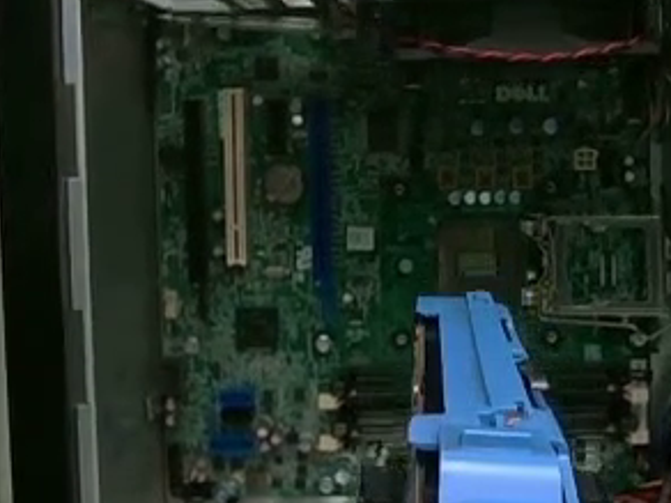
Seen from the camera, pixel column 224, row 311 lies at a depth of 46.6 centimeters.
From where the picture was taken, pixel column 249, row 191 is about 45.0 centimeters away.
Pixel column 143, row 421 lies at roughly 42.9 centimeters from the camera.
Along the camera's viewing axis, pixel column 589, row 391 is 44.8 centimeters out.
